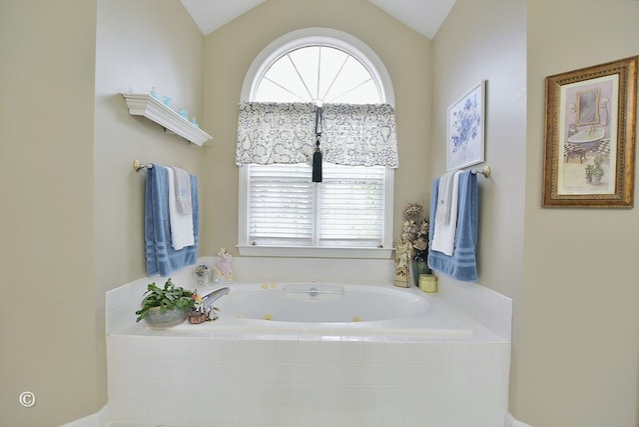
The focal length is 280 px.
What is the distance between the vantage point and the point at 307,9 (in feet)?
8.04

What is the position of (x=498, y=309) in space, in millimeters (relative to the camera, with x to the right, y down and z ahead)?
(959, 513, 1497)

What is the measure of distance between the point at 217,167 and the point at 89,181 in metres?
1.19

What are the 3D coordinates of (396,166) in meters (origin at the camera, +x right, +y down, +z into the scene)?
(0.67, -0.41, 2.43)

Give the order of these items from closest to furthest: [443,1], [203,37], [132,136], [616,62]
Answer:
[616,62] < [132,136] < [443,1] < [203,37]

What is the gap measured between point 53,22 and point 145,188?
867 mm

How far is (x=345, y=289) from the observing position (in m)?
2.35

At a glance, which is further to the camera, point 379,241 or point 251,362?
point 379,241

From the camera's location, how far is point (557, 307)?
1.32 m

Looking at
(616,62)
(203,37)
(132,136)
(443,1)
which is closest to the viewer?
(616,62)

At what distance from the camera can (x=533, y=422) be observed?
135 cm

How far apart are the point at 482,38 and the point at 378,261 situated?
1.75 metres

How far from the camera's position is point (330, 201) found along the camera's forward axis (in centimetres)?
253

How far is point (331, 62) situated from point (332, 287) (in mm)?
2023

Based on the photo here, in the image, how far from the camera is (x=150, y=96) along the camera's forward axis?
149 cm

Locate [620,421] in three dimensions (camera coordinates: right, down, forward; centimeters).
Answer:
(137, 94, 127)

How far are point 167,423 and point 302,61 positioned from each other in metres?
2.80

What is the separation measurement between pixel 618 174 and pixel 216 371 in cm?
209

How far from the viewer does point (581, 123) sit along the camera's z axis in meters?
1.28

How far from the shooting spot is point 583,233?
4.22ft

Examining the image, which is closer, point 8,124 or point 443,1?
point 8,124

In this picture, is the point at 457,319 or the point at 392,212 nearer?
the point at 457,319

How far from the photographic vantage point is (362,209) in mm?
2523
